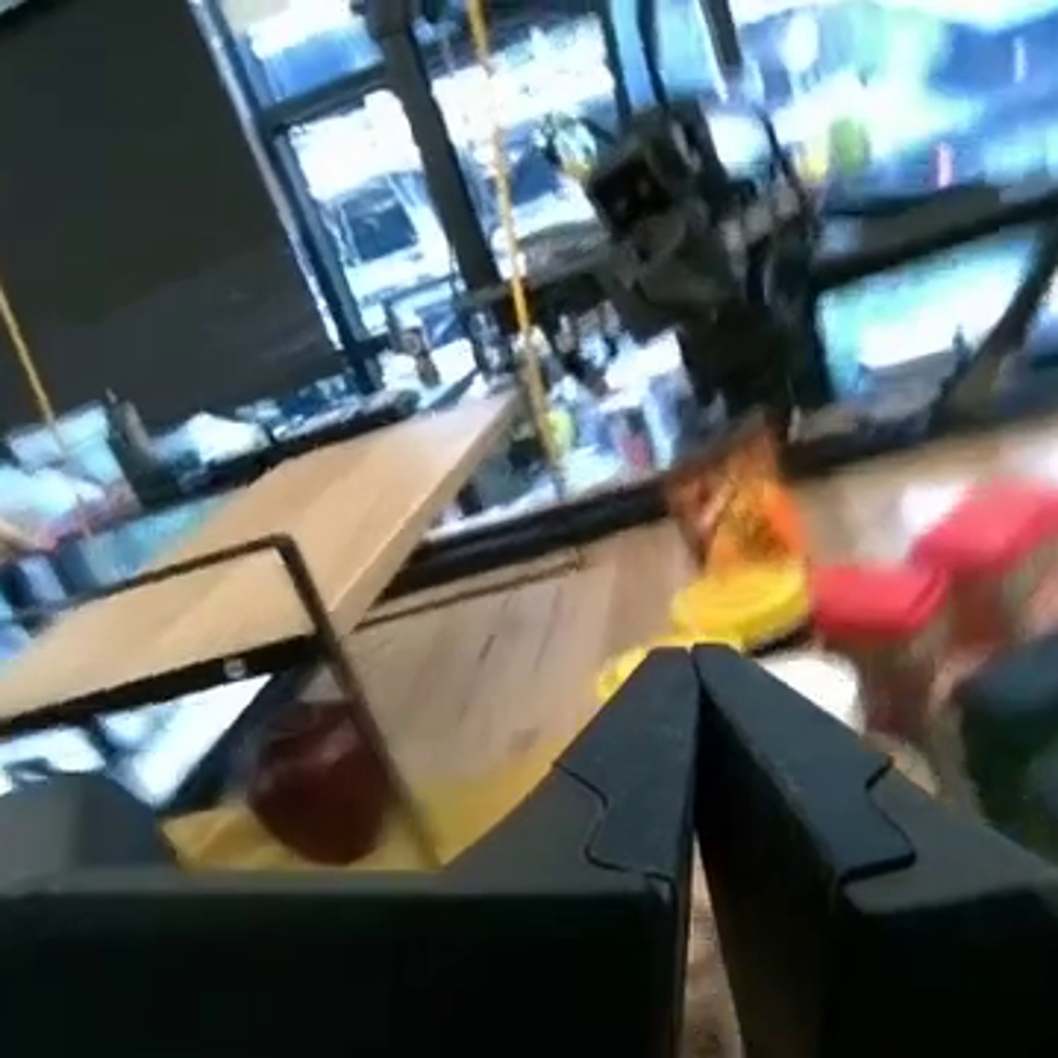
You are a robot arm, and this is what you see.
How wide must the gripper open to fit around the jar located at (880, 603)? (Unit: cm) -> 3.8
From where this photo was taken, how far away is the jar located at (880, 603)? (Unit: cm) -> 34.9
